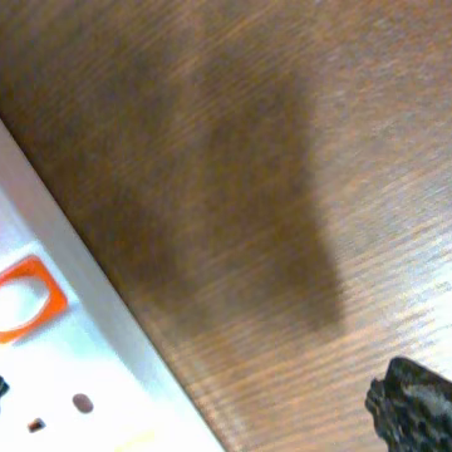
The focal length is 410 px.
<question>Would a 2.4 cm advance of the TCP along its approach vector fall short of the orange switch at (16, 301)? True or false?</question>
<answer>False</answer>
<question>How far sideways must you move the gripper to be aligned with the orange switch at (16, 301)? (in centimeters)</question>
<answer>4.3 cm to the left</answer>
